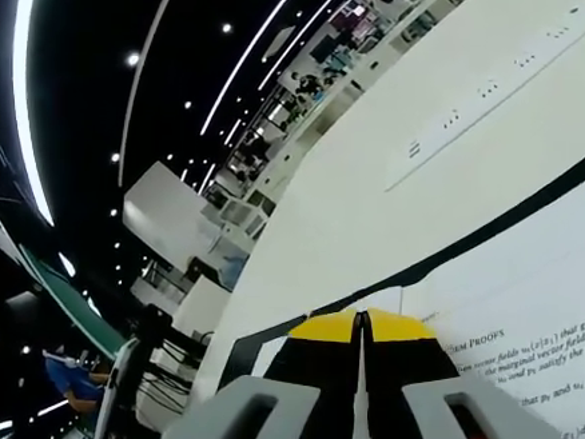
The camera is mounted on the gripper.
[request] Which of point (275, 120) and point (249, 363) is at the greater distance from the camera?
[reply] point (275, 120)
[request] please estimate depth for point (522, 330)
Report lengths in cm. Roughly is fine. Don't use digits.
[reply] six centimetres
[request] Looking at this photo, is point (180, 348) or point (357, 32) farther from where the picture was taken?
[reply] point (357, 32)
